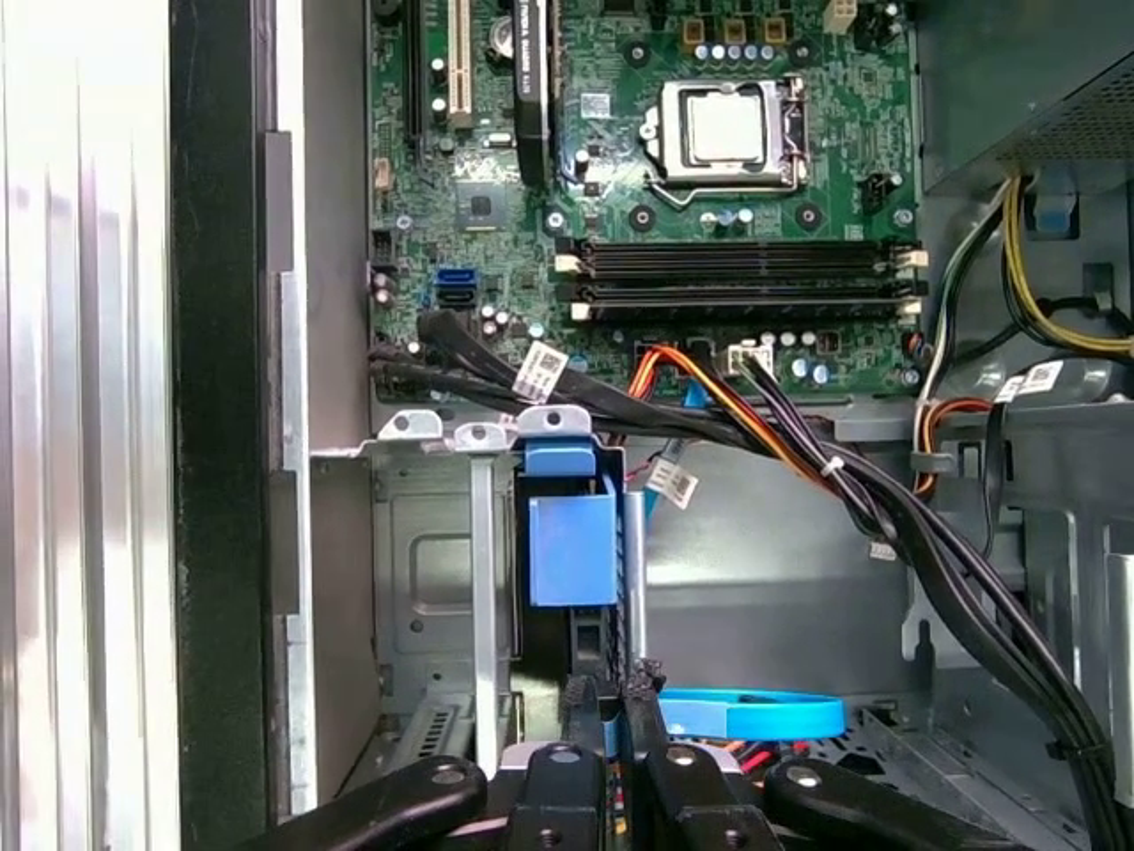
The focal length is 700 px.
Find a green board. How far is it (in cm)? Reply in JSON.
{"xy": [860, 110], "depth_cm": 31.5}
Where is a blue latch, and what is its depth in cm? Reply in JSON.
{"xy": [706, 713], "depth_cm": 18.9}
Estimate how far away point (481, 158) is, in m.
0.31
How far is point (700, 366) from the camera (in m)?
0.27
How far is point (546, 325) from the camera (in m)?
0.31
